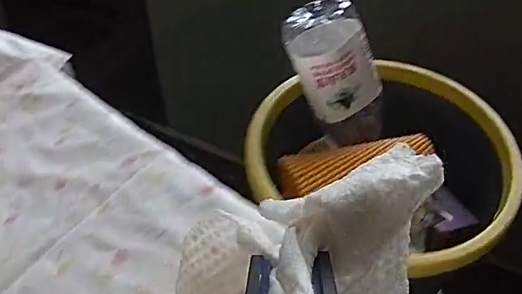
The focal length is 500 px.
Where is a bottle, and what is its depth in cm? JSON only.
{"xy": [324, 36], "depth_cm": 39.3}
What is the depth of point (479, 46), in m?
0.693
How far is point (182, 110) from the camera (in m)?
1.168
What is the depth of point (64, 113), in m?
0.356
